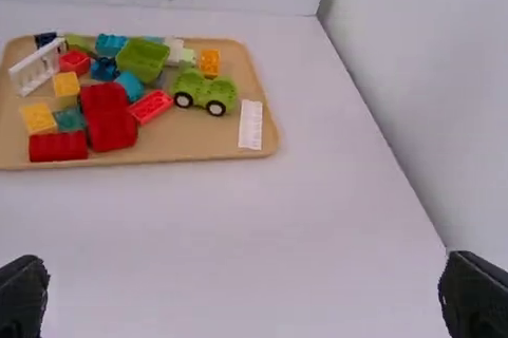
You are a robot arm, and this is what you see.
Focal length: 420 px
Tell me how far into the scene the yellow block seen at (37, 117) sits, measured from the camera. about 51.5cm
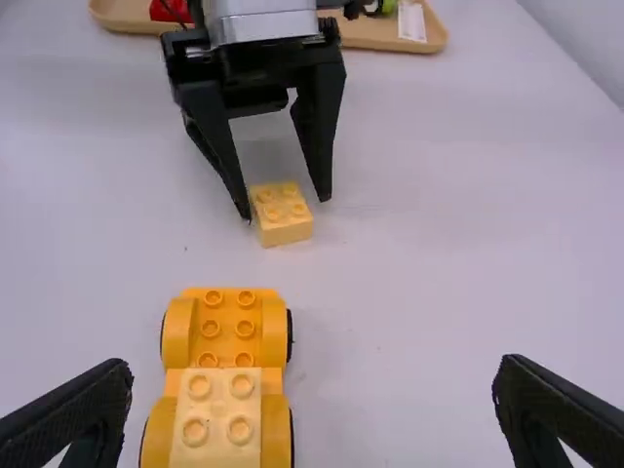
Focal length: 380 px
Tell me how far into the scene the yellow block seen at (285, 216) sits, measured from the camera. about 23.4cm
